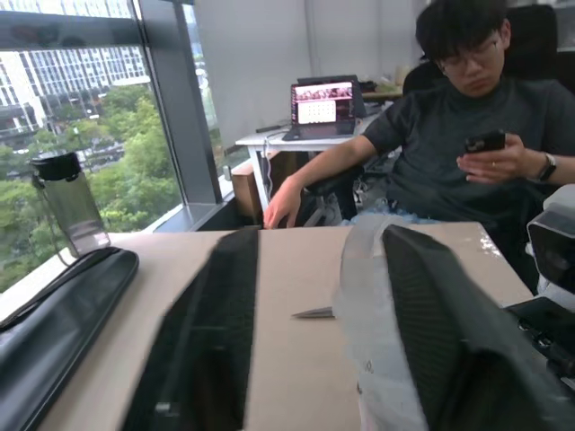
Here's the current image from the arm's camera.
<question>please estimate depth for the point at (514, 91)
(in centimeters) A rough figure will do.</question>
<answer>92cm</answer>
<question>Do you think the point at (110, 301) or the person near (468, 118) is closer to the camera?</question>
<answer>the point at (110, 301)</answer>
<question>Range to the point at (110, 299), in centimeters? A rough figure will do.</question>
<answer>47cm</answer>
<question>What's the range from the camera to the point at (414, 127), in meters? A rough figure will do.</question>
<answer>1.05m</answer>
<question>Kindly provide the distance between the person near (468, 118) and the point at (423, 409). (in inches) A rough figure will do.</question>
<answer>41in</answer>
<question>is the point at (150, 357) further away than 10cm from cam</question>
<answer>no</answer>
